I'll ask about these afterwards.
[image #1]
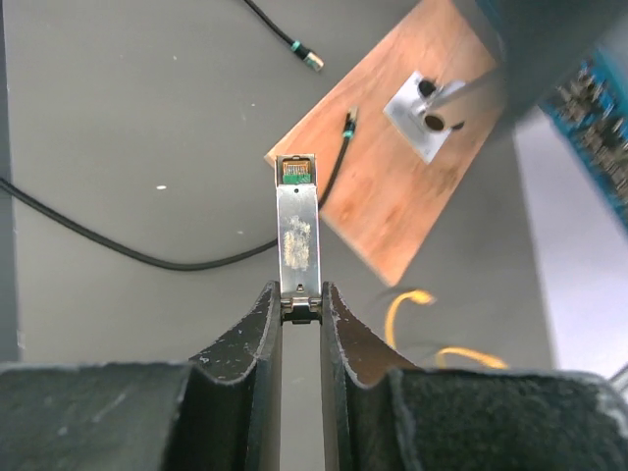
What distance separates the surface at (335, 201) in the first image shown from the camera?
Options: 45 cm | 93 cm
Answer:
45 cm
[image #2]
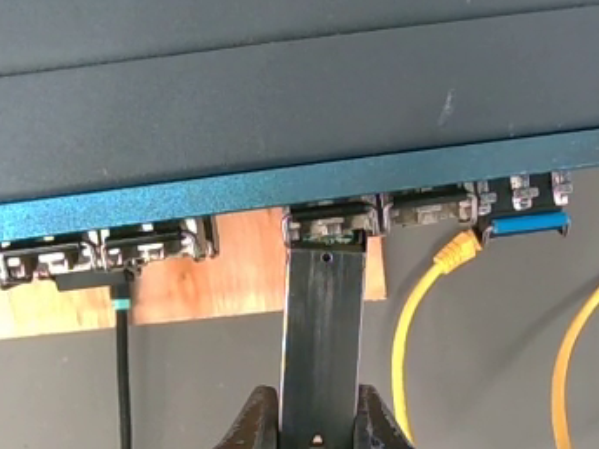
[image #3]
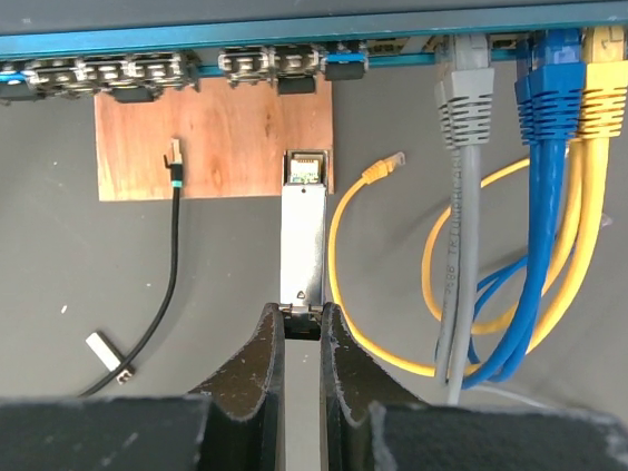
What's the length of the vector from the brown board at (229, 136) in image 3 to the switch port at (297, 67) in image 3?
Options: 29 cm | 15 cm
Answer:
29 cm
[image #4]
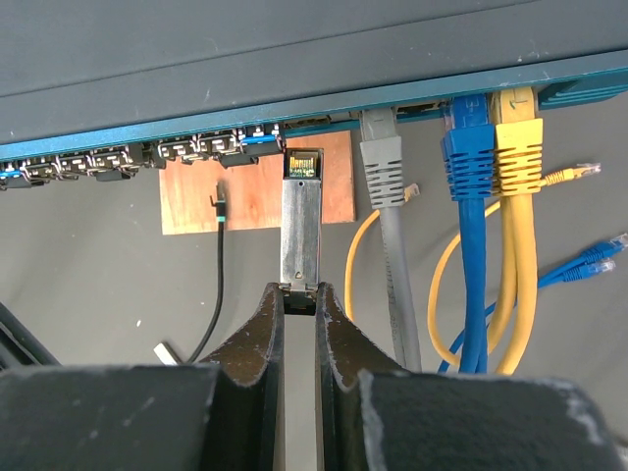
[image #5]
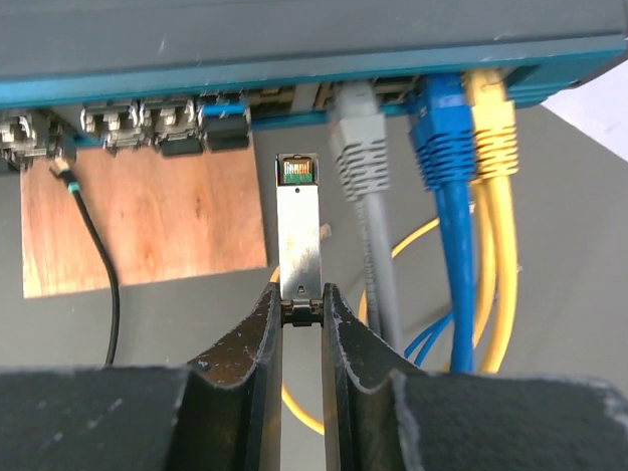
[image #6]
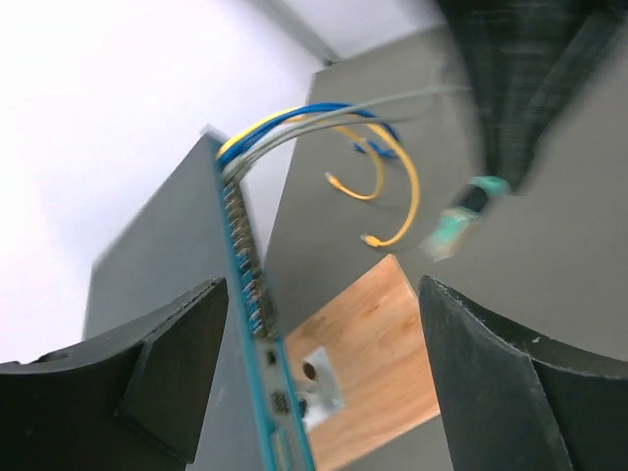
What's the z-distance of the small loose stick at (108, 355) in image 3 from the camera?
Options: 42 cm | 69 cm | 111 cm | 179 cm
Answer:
42 cm
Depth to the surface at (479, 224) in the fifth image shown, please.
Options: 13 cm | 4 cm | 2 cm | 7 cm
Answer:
13 cm
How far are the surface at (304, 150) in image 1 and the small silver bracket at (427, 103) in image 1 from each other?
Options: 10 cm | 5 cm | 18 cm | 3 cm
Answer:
18 cm
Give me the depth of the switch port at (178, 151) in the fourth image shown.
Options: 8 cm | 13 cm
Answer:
13 cm
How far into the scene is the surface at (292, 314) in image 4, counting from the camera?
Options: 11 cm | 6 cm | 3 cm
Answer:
11 cm
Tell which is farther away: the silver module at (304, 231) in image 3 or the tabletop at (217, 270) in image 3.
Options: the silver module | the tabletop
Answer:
the tabletop
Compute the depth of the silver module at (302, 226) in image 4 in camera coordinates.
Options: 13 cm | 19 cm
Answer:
13 cm
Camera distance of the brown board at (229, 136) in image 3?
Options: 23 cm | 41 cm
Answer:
41 cm
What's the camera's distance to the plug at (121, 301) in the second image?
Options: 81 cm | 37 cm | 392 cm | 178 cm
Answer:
37 cm
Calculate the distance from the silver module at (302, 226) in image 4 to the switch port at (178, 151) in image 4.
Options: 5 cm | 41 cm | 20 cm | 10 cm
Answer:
5 cm
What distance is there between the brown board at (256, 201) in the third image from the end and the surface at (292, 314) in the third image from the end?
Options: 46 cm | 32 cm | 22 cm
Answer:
32 cm
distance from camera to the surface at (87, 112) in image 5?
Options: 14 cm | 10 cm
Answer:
10 cm
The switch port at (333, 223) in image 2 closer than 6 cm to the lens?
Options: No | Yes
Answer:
No
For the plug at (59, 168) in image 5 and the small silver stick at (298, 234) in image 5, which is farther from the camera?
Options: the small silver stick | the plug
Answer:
the plug
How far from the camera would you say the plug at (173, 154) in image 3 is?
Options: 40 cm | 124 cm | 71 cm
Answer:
40 cm
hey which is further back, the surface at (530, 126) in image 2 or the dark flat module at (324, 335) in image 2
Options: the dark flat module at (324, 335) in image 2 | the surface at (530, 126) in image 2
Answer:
the dark flat module at (324, 335) in image 2
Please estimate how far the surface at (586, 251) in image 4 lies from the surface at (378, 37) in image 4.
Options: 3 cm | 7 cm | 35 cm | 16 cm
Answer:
35 cm
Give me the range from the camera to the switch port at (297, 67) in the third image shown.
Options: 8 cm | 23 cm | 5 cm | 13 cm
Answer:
13 cm
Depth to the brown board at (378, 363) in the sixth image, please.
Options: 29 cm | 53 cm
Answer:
53 cm
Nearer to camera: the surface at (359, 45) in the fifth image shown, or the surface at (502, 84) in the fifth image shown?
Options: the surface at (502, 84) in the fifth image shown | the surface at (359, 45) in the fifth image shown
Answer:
the surface at (359, 45) in the fifth image shown
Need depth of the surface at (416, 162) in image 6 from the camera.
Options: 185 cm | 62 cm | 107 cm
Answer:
62 cm
